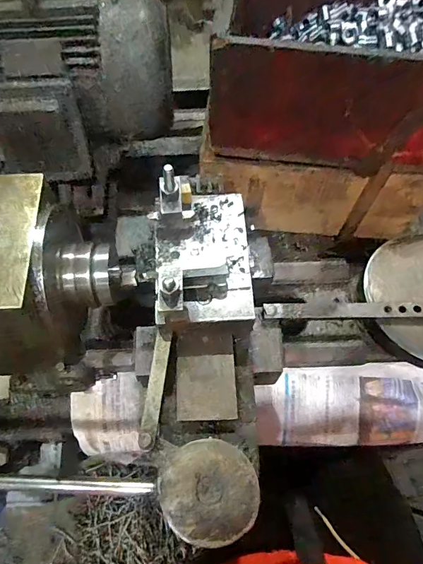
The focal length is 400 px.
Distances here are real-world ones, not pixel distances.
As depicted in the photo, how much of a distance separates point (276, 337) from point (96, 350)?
0.750ft

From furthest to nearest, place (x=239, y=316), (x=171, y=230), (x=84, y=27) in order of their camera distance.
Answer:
(x=84, y=27)
(x=171, y=230)
(x=239, y=316)

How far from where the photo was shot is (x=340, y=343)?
0.503 m

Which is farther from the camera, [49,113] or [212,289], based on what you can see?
[49,113]

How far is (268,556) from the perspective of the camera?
47.6 centimetres

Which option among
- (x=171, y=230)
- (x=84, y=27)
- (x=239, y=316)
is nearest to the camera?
(x=239, y=316)

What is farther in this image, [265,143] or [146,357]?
[265,143]

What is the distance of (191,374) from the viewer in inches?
17.63

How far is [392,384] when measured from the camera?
0.580 meters

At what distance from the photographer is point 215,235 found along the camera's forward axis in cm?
49.8

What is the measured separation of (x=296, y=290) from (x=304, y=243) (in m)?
0.176

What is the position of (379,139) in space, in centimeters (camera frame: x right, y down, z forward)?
(21.8, -18.2, 55.7)

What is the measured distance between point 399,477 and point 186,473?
1074 millimetres

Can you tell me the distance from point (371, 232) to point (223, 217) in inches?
13.04

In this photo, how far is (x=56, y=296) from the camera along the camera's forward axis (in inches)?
15.80

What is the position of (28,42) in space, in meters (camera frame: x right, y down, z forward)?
(-0.251, -0.322, 0.561)

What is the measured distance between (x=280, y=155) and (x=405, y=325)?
0.286 m

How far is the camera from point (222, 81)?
503mm

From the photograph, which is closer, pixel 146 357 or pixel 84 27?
pixel 146 357

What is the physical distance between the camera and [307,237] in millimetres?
742

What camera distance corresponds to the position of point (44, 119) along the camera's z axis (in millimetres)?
531

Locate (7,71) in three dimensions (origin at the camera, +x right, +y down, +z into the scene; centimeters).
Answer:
(-28.0, -28.3, 55.6)

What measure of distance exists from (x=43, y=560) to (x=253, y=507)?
104.3 centimetres
